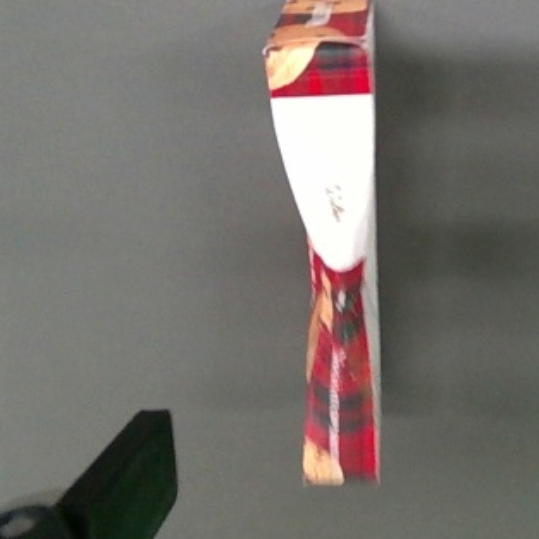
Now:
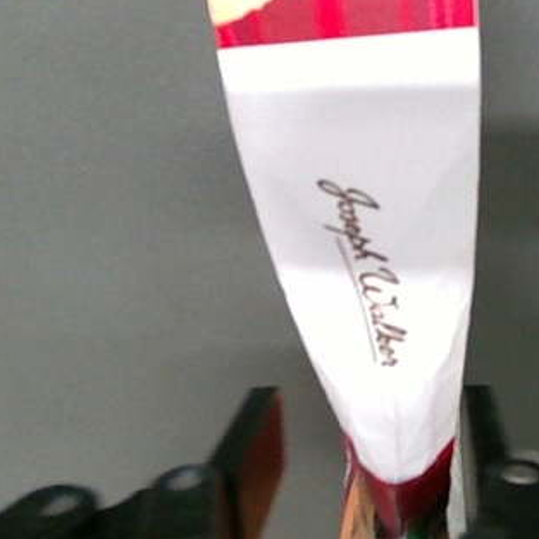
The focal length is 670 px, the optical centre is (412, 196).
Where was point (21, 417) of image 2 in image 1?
[113, 268]
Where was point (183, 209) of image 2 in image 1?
[218, 146]
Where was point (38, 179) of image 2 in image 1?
[132, 128]
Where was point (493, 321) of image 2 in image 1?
[394, 211]
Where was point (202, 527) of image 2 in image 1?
on the gripper
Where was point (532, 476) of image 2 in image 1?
on the gripper
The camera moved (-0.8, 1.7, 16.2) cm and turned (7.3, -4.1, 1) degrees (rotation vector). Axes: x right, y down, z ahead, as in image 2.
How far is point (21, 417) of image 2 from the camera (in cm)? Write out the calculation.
Match in image 1: (113, 268)
Lens distortion: small
Corrected for the turn = (113, 268) rotated by (-7.3, 4.1, -1) degrees = (165, 357)
Parallax in x = 165 - 21 = 144 px
Pixels from centre = 165 - 412 = -247 px
Depth = (focal length * move right - pixels from centre * move ahead) / parallax = (670 * (-0.8) - (-247) * 16.2) / 144 = (-536 - (-4001.4)) / 144 = 3465.4 / 144 = 24.1 cm
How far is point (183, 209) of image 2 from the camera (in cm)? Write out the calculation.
Match in image 1: (218, 146)
Lens distortion: small
Corrected for the turn = (218, 146) rotated by (-7.3, 4.1, -1) degrees = (269, 235)
Parallax in x = 269 - 183 = 86 px
Pixels from centre = 269 - 412 = -143 px
Depth = (focal length * move right - pixels from centre * move ahead) / parallax = (670 * (-0.8) - (-143) * 16.2) / 86 = (-536 - (-2316.6)) / 86 = 1780.6 / 86 = 20.7 cm
